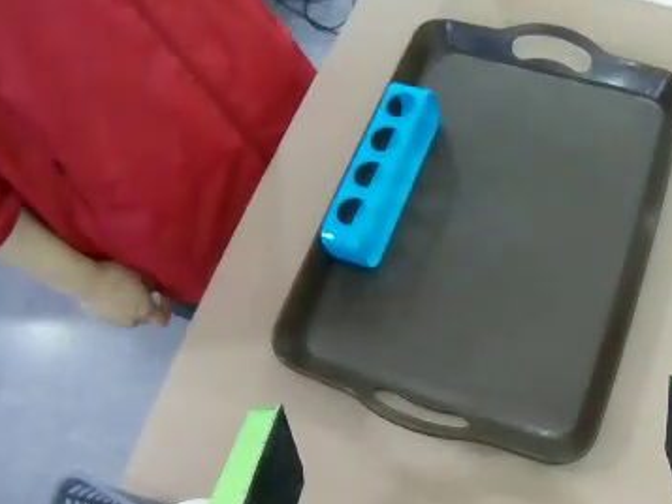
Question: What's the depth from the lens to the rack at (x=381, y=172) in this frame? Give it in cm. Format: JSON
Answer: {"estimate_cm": 59.5}

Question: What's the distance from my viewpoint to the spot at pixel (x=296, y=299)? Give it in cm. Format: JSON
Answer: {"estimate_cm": 60.5}

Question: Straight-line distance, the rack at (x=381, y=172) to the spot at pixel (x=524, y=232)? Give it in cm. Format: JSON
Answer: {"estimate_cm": 13.9}

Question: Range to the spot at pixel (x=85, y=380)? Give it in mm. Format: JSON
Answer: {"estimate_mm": 1716}

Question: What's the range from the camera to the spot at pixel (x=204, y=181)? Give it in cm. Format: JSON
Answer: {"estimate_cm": 74.7}

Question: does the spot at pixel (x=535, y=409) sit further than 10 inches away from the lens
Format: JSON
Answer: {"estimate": true}

